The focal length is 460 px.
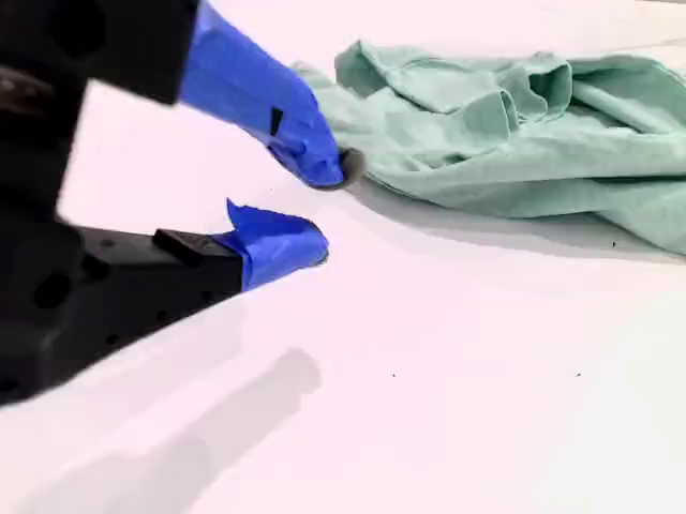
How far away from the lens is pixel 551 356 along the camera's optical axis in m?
0.15

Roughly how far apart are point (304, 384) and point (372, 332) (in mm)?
31

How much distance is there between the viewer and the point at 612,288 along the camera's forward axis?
0.17 metres

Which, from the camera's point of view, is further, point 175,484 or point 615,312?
point 615,312

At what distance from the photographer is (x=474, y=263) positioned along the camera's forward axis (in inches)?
7.52

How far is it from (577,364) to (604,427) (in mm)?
22

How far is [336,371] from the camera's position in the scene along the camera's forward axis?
0.492ft

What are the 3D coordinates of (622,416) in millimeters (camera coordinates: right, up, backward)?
(71, -52, -132)

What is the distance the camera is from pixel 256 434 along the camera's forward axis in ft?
0.44

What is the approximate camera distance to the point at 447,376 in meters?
0.15

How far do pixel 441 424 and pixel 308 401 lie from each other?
40 millimetres

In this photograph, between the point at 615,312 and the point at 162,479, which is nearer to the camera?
the point at 162,479

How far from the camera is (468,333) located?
0.16 meters

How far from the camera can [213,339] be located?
0.534ft

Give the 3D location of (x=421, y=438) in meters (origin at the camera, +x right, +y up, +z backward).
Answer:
(0.015, -0.059, -0.130)

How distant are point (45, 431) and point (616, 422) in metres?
0.16

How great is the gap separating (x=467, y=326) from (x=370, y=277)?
0.04 meters

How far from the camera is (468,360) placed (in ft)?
0.49

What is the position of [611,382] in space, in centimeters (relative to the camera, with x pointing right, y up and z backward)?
(7.3, -4.5, -14.1)

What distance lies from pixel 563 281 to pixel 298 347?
0.344 ft

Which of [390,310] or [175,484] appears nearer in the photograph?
[175,484]
